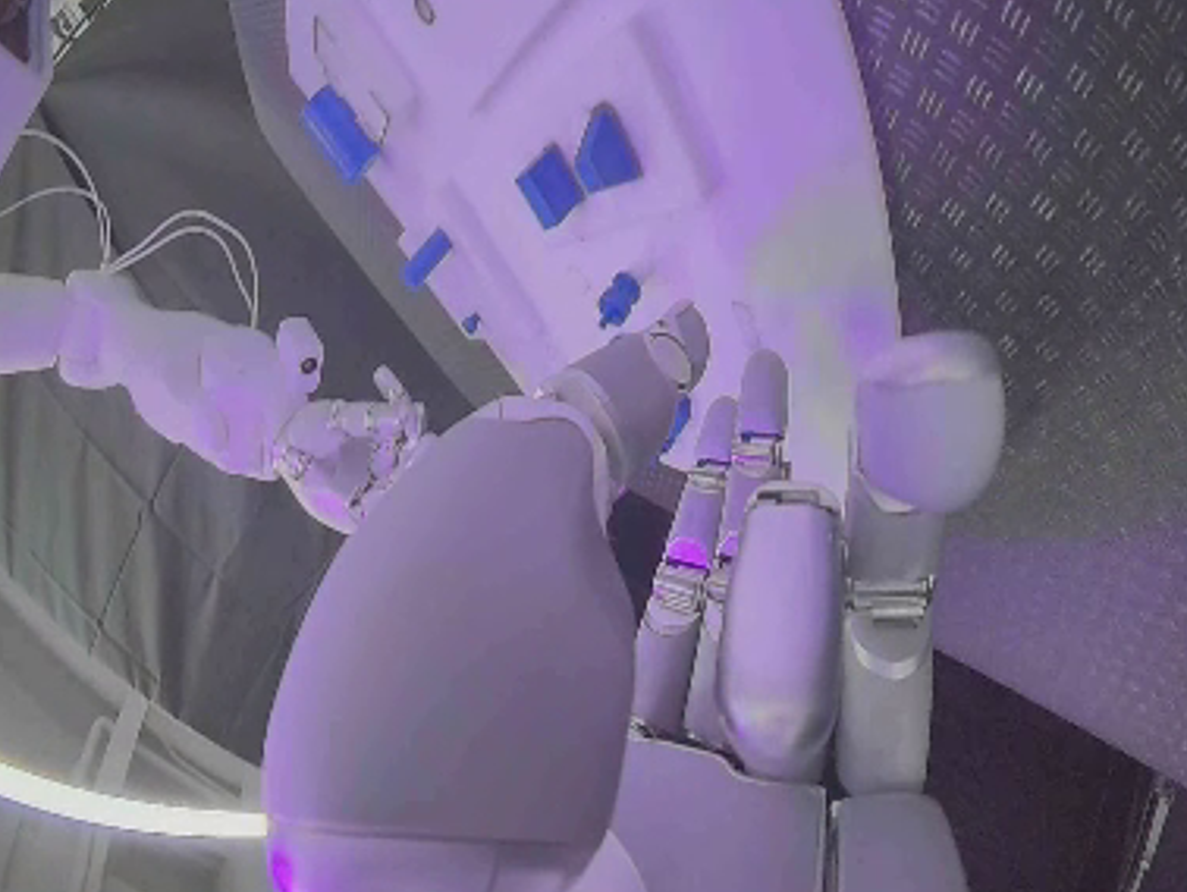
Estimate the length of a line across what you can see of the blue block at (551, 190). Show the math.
Real size ≈ 2.1 cm
Edge pixels: (536, 160), (564, 216)
Size in pixels = √((564 − 536)² + (216 − 160)²) = 63 px
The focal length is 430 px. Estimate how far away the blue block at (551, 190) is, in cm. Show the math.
Depth = focal length × real size / size in pixels = 430 × 2.1 / 63 = 14.3 cm
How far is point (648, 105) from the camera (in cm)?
11.0
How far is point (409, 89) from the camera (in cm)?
17.6
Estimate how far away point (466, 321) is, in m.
0.339
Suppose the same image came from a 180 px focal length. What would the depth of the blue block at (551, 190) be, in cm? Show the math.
Depth = focal length × real size / size in pixels = 180 × 2.1 / 63 = 6.0 cm
